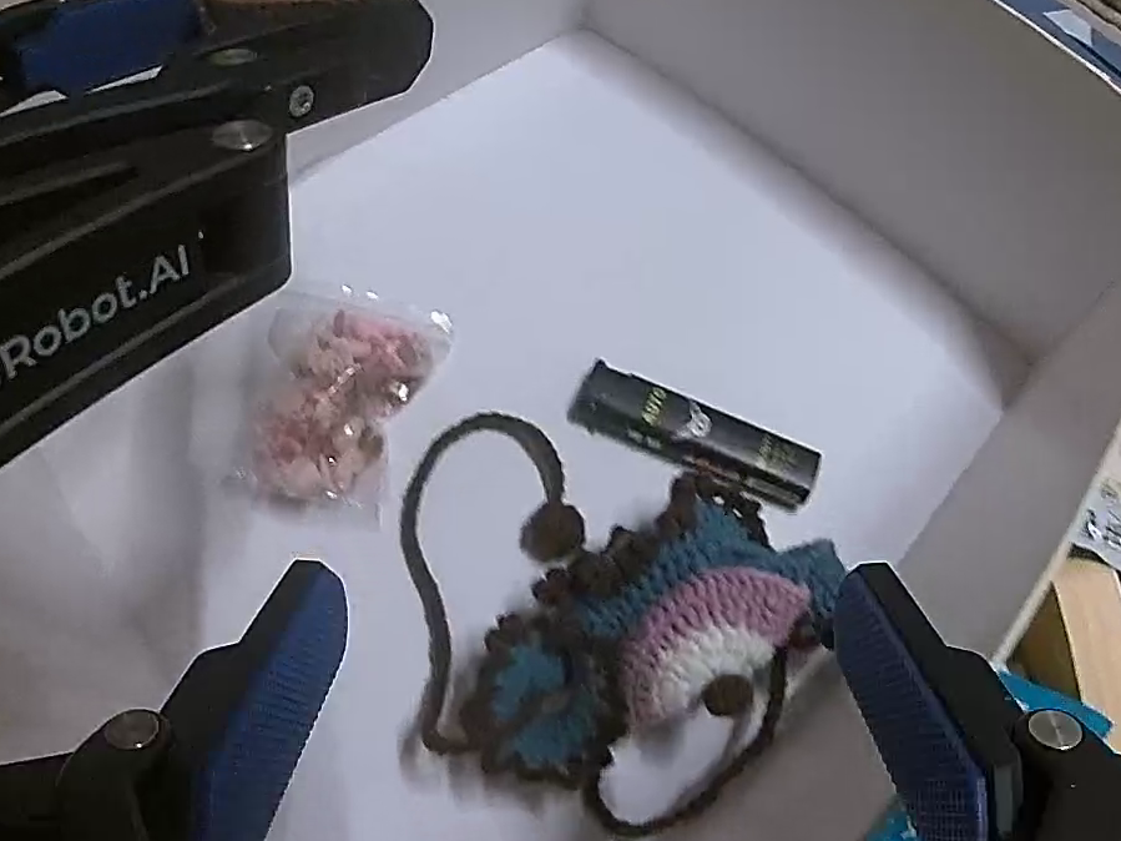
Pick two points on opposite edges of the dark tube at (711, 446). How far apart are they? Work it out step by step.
Physical size ≈ 7.9 cm
Edges: (577, 389), (812, 489)
Size in the image = sqrt((812 - 577)^2 + (489 - 389)^2) = 255 px
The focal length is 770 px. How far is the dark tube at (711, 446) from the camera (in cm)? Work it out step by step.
Distance from the camera = focal length * physical size / size in the image = 770 * 7.9 / 255 = 23.9 cm
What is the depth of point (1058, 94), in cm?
19.9
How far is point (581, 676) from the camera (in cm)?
17.6
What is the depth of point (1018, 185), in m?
0.230
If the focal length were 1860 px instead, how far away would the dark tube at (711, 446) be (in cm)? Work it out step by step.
Distance from the camera = focal length * physical size / size in the image = 1860 * 7.9 / 255 = 57.6 cm
